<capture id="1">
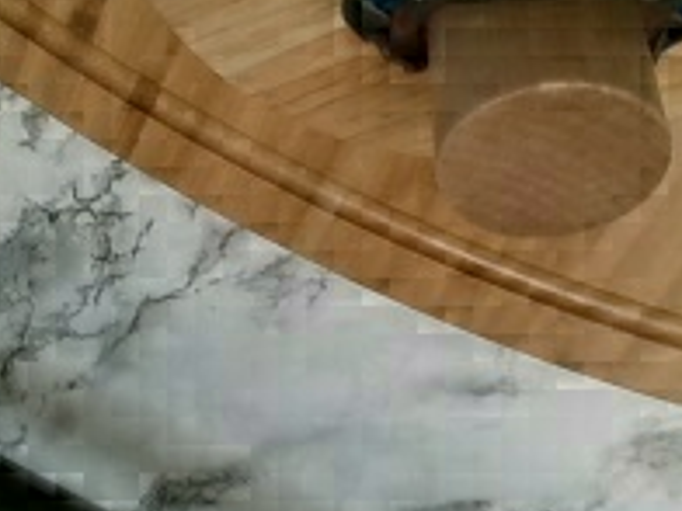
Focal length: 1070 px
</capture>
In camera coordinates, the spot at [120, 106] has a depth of 29.2 centimetres.
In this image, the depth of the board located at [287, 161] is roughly 29.3 centimetres.
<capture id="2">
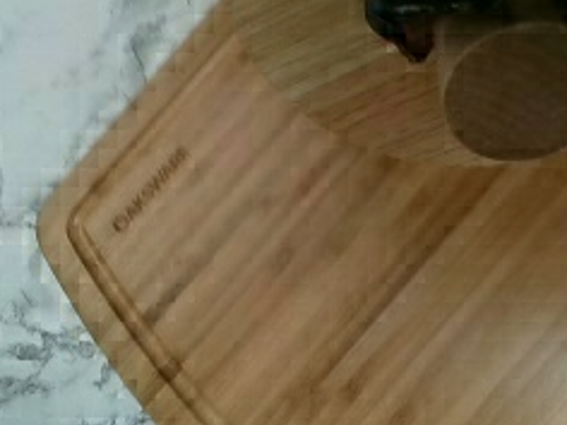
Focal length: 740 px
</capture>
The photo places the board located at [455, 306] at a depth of 28.6 centimetres.
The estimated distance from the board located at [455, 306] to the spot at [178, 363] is 12.1 centimetres.
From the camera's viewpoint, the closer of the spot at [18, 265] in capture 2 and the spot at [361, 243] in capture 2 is the spot at [361, 243] in capture 2.
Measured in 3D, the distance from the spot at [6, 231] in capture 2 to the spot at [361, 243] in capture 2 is 19.2 centimetres.
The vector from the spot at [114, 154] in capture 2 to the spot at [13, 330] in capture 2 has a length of 10.2 centimetres.
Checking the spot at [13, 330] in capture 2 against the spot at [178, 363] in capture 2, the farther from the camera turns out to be the spot at [13, 330] in capture 2.
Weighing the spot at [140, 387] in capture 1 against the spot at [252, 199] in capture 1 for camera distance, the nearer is the spot at [252, 199] in capture 1.
